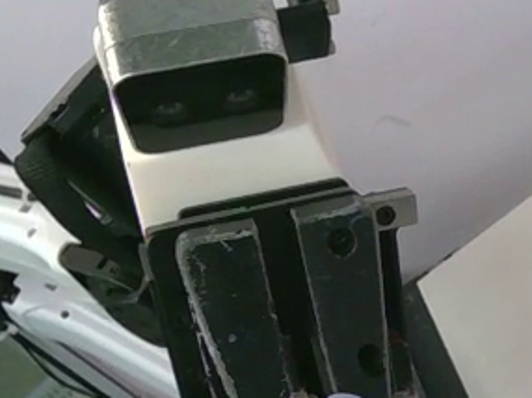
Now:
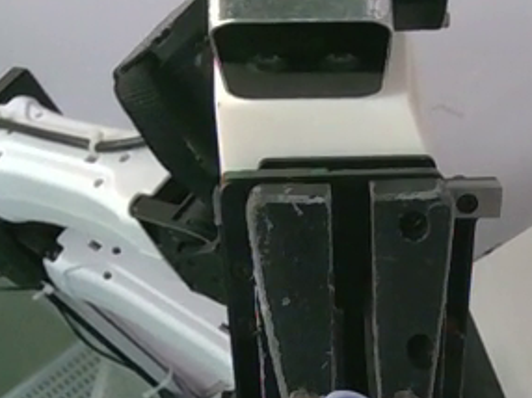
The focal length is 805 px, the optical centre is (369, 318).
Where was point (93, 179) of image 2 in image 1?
[27, 229]
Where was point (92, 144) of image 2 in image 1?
[24, 194]
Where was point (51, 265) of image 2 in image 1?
[9, 307]
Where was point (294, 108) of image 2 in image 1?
[202, 159]
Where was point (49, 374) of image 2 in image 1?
out of view
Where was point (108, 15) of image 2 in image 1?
[48, 54]
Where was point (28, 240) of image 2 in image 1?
out of view
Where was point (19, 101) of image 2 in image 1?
out of view
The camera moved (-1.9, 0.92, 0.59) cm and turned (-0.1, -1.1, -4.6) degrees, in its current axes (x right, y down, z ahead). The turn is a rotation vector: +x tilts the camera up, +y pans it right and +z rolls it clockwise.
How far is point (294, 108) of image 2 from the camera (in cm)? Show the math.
In image 1: (202, 159)
Lens distortion: small
Without the rotation = (202, 159) rotated by (0.1, 1.1, 4.6) degrees = (231, 146)
Disparity in x = 231 - 294 = -63 px
Pixels from centre = 231 - 369 = -138 px
Depth = (focal length · move right - pixels from centre · move ahead) / disparity = (805 · (-1.9) - (-138) · 0.59) / (-63) = (-1529.5 - (-81.42)) / (-63) = -1448.08 / (-63) = 23.0 cm
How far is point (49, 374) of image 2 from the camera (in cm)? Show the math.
In image 1: out of view, so can't triangulate
Depth by eye ≈ 89.7 cm
